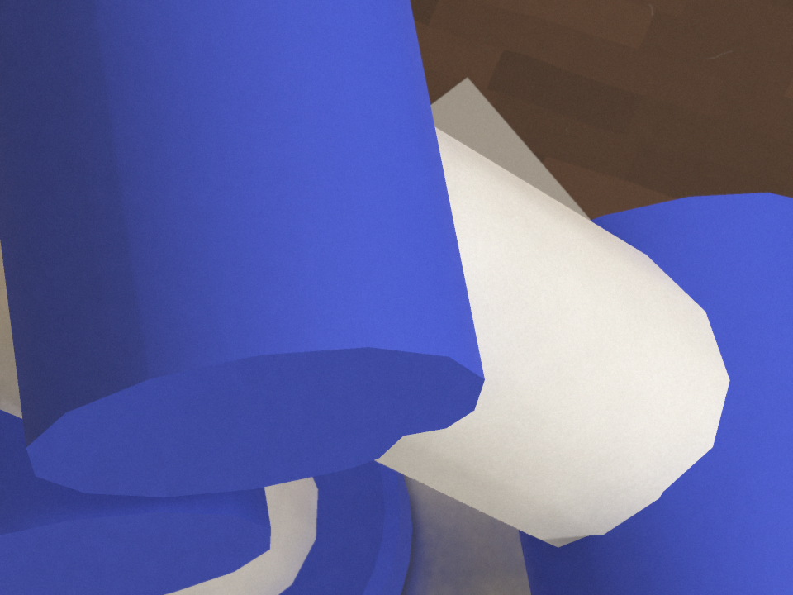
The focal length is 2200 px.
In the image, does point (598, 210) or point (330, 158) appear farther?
point (598, 210)

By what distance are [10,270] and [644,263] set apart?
14.2cm

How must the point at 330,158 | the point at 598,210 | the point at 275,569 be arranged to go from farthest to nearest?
1. the point at 598,210
2. the point at 275,569
3. the point at 330,158

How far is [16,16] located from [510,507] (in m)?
0.147

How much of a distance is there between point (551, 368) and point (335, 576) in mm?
227

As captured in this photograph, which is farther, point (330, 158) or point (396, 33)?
point (396, 33)

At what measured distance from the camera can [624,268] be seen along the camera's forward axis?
0.464 metres

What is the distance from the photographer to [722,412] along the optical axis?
47.2 cm

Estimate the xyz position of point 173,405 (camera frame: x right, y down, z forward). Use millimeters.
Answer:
(-40, 19, 396)

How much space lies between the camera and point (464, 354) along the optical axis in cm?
40.7

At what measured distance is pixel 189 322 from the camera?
1.251 ft

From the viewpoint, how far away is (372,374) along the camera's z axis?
0.400m

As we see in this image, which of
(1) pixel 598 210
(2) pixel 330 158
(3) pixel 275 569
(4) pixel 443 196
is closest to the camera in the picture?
(2) pixel 330 158

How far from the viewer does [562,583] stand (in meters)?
0.485

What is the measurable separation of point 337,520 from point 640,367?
219mm

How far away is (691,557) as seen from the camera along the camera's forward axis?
1.520 feet

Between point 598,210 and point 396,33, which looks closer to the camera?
point 396,33

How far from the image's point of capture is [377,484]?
66.0 cm

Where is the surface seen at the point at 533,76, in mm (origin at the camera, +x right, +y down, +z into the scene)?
(46, -74, 732)

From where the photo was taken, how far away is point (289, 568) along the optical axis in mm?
645

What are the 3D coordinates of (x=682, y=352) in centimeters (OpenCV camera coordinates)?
(6.1, 1.2, 46.5)

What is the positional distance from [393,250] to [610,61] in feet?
1.137

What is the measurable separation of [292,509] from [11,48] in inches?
9.34
